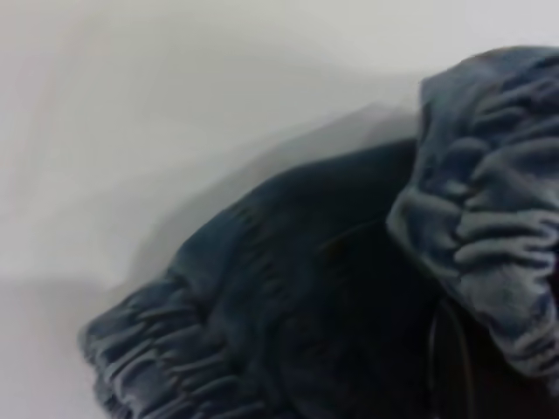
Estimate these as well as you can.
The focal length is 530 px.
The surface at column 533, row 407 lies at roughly 8.5 centimetres from the camera.
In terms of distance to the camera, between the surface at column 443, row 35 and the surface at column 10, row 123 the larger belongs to the surface at column 443, row 35.
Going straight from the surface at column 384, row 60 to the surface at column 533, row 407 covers 21.9 centimetres.
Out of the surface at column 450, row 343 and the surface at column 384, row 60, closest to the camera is the surface at column 450, row 343.
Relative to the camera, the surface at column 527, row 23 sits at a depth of 32.6 centimetres.
